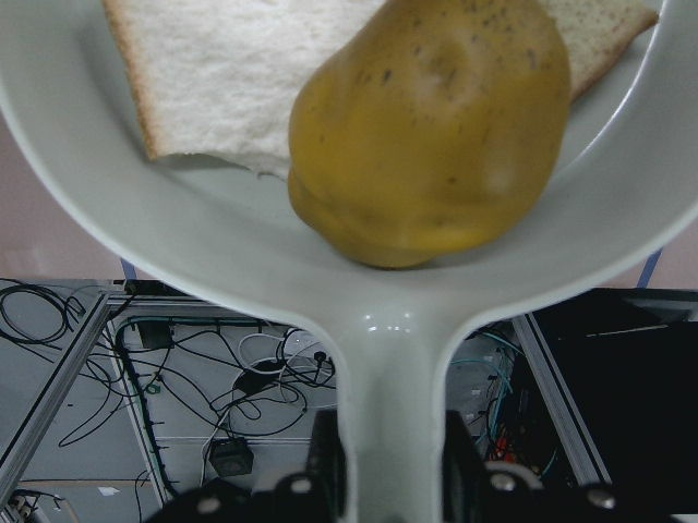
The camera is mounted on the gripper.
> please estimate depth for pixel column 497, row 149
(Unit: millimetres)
Roughly 120 mm.
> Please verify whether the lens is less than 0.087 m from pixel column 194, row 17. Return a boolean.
False
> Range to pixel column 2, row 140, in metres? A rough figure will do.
Roughly 0.39 m.
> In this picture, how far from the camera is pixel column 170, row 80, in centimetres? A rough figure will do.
Roughly 16 cm.
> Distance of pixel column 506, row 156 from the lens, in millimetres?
Roughly 122 mm.
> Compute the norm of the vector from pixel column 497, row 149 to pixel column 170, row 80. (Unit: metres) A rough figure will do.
Roughly 0.11 m.
